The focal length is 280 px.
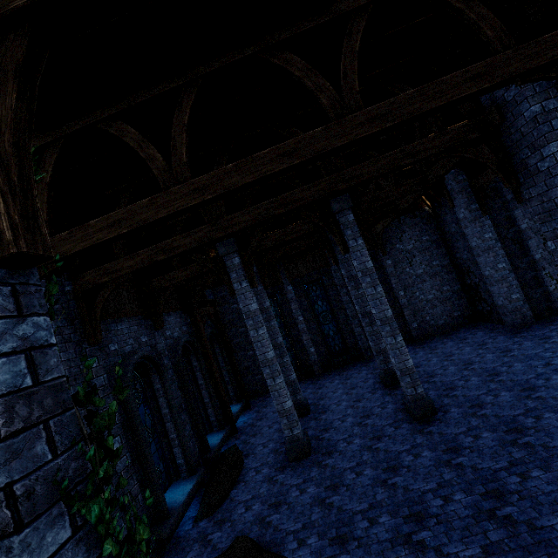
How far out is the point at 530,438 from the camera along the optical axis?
6.15m

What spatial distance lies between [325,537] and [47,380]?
254 inches

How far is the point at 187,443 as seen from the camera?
8.75 metres

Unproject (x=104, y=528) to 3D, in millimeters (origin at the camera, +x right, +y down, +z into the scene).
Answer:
(-971, 1388, 1550)

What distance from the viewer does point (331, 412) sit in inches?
433

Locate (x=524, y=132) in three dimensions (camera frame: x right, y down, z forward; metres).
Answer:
(4.83, -2.88, 5.50)

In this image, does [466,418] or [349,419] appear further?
[349,419]

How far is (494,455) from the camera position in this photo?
6055 mm

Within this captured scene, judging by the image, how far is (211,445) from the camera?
10375 mm

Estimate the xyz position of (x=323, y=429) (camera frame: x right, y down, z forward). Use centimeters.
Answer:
(157, 536, 994)

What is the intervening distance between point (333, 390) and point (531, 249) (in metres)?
11.1

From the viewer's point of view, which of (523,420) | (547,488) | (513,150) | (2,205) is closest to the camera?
(2,205)

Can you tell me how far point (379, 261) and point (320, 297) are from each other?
415 centimetres

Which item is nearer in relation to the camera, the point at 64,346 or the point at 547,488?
the point at 547,488

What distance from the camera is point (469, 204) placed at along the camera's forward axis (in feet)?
42.8

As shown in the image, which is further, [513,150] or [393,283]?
[393,283]

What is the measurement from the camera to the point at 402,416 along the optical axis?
29.2ft

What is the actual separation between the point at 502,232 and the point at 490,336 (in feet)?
16.0

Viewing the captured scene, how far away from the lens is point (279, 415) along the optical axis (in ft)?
28.8

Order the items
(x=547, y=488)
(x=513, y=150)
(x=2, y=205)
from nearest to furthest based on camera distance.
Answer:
(x=2, y=205) < (x=547, y=488) < (x=513, y=150)

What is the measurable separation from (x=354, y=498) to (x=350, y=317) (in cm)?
1072

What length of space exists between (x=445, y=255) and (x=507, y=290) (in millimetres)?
4046

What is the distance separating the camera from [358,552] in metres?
5.01
